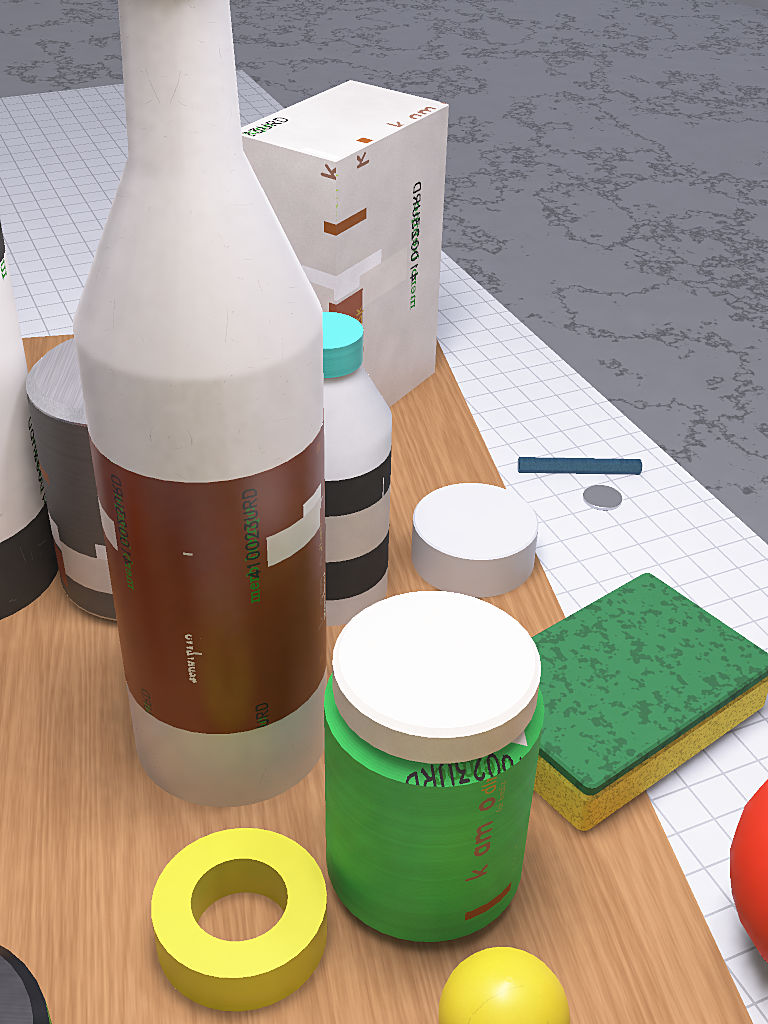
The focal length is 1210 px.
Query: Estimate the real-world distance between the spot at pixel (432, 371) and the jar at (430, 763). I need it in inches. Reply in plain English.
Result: Estimated: 15.1 inches.
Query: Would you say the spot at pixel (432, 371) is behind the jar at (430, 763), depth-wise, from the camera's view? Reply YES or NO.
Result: YES.
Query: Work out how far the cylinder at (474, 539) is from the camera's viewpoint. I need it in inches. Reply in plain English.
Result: I'd say 21.6 inches.
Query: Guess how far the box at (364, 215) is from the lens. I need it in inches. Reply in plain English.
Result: Somewhere near 23.1 inches.
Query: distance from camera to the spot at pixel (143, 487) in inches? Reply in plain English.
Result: It's about 14.5 inches away.
